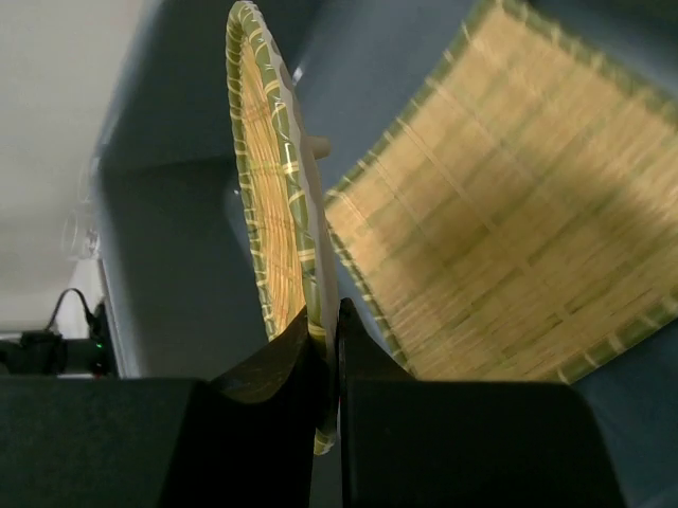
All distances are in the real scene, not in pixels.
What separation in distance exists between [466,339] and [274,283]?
0.386ft

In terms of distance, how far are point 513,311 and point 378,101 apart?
208mm

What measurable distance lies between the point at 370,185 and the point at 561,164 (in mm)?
145

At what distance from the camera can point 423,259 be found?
28.0 centimetres

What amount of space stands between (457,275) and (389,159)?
0.369 ft

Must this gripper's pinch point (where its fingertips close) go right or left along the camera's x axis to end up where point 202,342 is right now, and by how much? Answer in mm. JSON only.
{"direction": "left", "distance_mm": 107}

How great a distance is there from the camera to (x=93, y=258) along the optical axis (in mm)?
841

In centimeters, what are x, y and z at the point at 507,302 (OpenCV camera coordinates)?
(8.9, 2.9, 23.2)

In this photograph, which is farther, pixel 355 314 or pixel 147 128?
pixel 147 128

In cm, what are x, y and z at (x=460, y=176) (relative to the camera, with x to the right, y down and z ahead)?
(7.2, -4.8, 26.6)

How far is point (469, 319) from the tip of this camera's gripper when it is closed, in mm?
128

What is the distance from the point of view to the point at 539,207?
22.9cm

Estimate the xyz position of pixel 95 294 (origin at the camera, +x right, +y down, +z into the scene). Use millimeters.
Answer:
(-489, 85, 798)

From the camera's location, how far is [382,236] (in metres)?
0.31

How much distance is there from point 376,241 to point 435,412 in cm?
28.5

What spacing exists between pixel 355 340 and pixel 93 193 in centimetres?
39.8

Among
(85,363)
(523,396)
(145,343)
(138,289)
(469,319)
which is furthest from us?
(85,363)

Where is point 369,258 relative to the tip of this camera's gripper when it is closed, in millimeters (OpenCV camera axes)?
(22, -13, 170)

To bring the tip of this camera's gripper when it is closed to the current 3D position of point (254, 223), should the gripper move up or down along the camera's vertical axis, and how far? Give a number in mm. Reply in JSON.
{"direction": "up", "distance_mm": 35}

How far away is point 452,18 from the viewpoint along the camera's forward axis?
0.30 m

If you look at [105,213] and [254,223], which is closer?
[254,223]

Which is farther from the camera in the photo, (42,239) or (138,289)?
(42,239)

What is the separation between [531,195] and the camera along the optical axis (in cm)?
23.3

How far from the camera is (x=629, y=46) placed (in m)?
0.21

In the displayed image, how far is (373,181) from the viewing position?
1.074ft

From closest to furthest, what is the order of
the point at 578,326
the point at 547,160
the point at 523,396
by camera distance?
the point at 523,396 → the point at 578,326 → the point at 547,160

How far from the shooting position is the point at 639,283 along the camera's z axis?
0.19 metres
